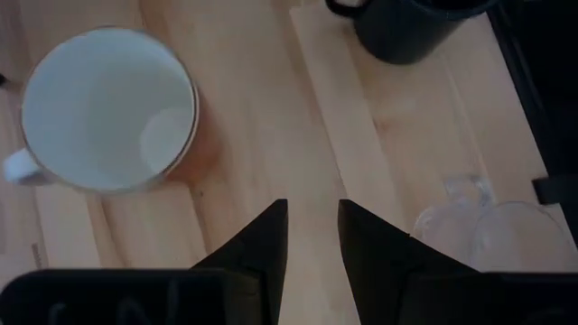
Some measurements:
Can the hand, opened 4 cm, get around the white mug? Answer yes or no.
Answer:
No
